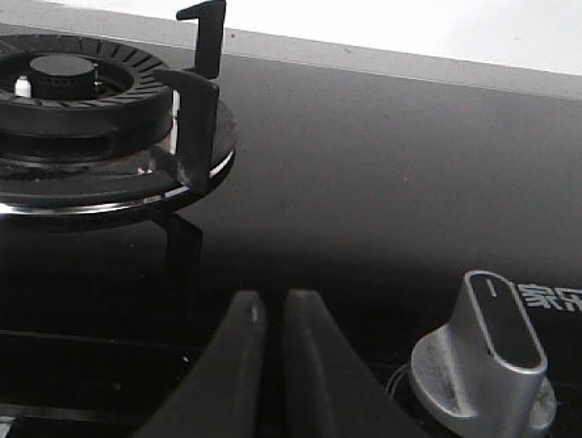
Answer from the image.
Between the spot at pixel 1,74 and the spot at pixel 386,380, the one that lies farther from the camera is the spot at pixel 1,74.
The spot at pixel 284,382 appears at a camera distance of 3 in.
The estimated depth of the spot at pixel 273,37 from the camera is 22 in.
Relative to the camera, the spot at pixel 71,128 sits at a depth of 11 in.
The extra depth of the spot at pixel 333,36 over the spot at pixel 49,382 is 15 in.
The vector from the spot at pixel 273,37 to the spot at pixel 49,382 has a length of 17 in.
